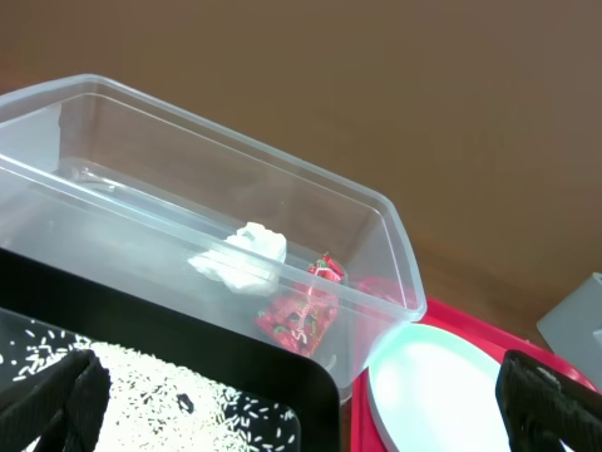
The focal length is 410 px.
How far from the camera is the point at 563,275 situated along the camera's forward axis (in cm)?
67.2

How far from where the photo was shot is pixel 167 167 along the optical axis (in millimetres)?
409

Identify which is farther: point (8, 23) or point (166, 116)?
point (8, 23)

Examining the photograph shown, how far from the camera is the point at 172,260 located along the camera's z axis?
0.824 feet

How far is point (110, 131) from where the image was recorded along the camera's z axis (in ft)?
1.276

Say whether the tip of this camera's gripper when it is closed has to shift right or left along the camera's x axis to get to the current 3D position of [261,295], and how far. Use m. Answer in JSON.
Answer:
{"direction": "left", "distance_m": 0.025}

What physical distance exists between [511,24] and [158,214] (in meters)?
0.480

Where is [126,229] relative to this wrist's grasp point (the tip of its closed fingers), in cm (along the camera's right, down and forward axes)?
(-10.3, -3.2, 14.7)

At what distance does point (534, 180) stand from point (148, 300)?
0.565 metres

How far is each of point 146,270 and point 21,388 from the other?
0.630 feet

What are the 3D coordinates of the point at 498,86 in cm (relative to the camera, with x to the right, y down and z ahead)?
(26.3, -18.6, 53.7)

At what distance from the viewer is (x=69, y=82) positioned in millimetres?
338

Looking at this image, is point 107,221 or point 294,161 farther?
point 294,161

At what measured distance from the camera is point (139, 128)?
0.388m

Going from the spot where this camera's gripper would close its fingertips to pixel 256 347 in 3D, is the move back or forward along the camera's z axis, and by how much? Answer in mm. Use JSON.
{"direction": "forward", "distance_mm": 175}

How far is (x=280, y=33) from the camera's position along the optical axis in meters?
0.521

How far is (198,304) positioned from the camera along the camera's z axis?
0.269m

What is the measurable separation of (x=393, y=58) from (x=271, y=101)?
17.0cm

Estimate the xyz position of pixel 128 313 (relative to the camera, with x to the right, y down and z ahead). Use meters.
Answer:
(-0.111, 0.056, 0.263)

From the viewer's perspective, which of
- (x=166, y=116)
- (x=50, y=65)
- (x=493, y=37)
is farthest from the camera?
(x=50, y=65)

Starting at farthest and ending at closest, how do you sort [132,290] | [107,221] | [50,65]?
[50,65] → [132,290] → [107,221]

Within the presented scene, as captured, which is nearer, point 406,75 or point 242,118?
point 406,75

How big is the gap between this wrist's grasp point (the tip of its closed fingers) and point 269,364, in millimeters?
191

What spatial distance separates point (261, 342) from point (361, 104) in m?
0.392

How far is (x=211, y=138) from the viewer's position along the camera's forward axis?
0.392 meters

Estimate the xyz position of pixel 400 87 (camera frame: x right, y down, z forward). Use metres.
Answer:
(0.134, -0.186, 0.544)

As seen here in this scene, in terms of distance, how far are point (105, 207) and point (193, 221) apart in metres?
0.190
